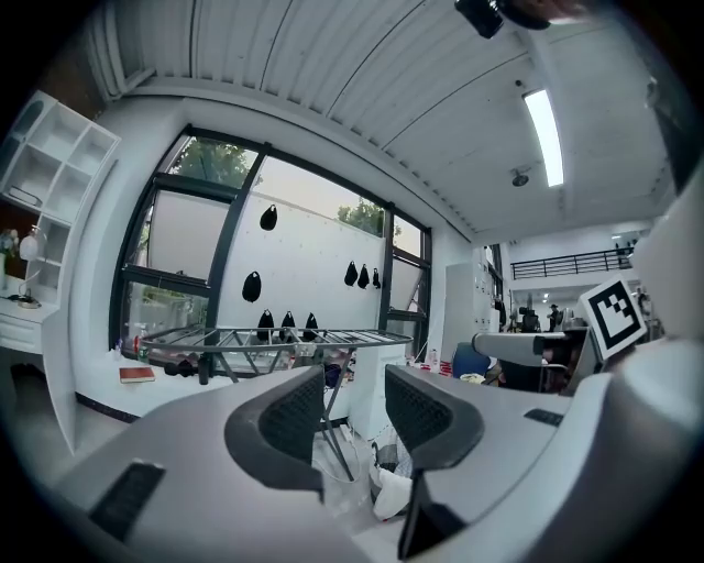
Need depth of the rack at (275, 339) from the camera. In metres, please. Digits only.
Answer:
1.34
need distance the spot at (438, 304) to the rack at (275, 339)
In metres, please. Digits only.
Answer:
2.13
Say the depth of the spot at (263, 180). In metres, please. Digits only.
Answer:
1.36
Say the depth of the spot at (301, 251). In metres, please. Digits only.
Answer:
1.53
